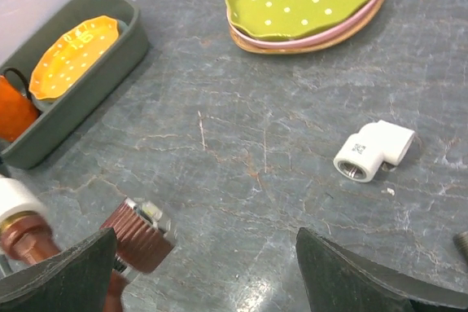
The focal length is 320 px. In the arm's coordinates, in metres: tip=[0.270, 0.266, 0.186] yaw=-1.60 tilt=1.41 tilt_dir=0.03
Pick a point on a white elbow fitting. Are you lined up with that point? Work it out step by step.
White elbow fitting: at (380, 142)
Going straight down, the gripper lands at: (277, 304)
Offset right in the image ≈ 0.114 m
Offset up in the image ≈ 0.119 m
Image right, in the arm's axes = (cos(yaw), sin(yaw)) = (cos(-1.60), sin(-1.60)) = (-0.029, -1.000)
Image up, in the arm's axes = (-sin(yaw), cos(yaw)) = (1.000, -0.029)
Move = offset right × image right + offset up × image up = 0.114 × (-0.029, -1.000) + 0.119 × (1.000, -0.029) = (0.116, -0.117) m
Target = tip + move = (0.270, 0.266) + (0.116, -0.117) = (0.386, 0.149) m
Distance to move = √(0.116² + (-0.117)²) = 0.165 m
Lined up (within 0.02 m)? 0.165 ≥ 0.02, so no
